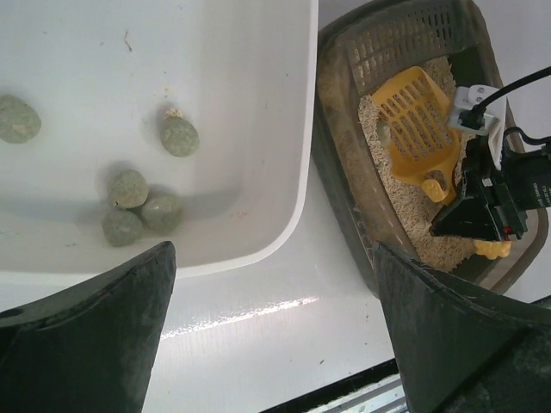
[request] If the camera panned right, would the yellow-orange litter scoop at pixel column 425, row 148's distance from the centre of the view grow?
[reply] No.
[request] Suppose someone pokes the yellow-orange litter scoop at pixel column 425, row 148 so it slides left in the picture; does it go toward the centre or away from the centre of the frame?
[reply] Toward the centre.
